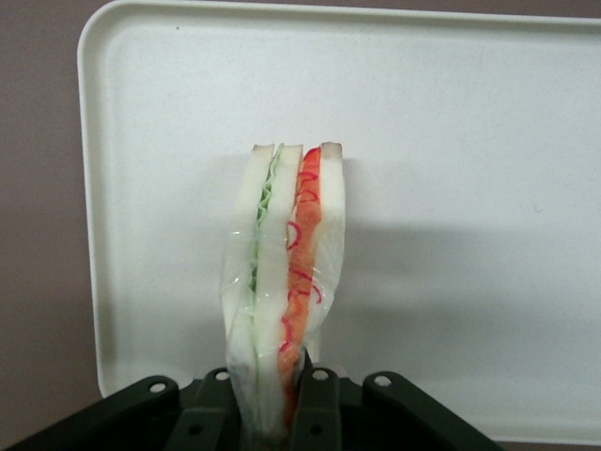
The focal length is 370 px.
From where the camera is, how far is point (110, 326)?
0.801 feet

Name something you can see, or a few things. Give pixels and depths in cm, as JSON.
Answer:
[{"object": "tray", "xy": [470, 142], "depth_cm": 22.2}, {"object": "sandwich", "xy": [286, 273], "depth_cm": 12.4}]

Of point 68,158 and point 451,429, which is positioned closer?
point 451,429

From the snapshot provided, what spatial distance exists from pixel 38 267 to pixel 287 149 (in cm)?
19.5

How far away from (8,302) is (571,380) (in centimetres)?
38.8

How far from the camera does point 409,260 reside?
0.771ft

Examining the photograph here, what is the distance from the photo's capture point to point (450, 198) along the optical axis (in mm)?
228

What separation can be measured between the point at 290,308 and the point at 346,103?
14.6 centimetres

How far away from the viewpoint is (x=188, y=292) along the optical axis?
0.240 meters

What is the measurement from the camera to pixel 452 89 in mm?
217

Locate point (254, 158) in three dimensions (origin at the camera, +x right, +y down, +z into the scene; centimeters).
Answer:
(-2.2, -3.3, 16.5)

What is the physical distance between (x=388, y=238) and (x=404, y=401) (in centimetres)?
14.0

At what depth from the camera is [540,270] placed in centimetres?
23.6

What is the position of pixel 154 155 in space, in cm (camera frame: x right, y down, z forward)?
(-9.2, -4.6, 22.5)

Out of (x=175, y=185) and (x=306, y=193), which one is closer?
(x=306, y=193)

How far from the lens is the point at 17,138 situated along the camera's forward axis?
0.743 feet

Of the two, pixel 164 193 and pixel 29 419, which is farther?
pixel 29 419

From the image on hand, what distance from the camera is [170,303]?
24.2 centimetres
